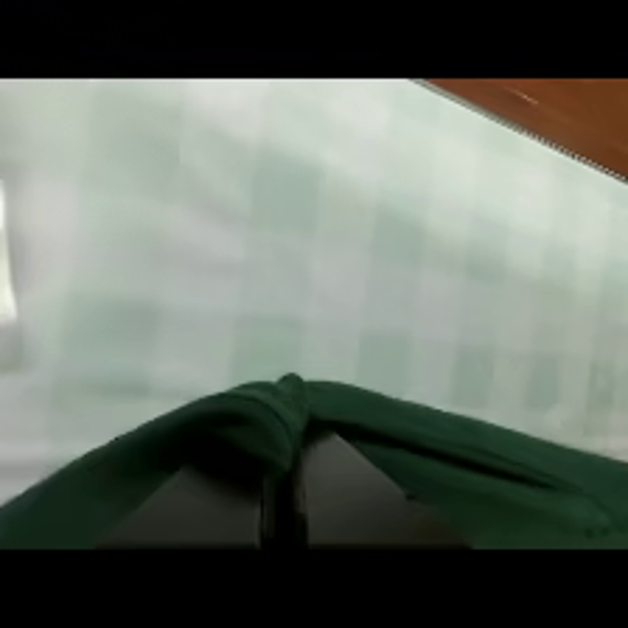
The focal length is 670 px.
[request] Please tell me the depth of pixel (x=29, y=318) as seen from the camera. Roughly is fine.
[reply] 262 mm
[request] Give me the range from the camera to pixel (x=32, y=312). Roughly is fine.
[reply] 262 mm
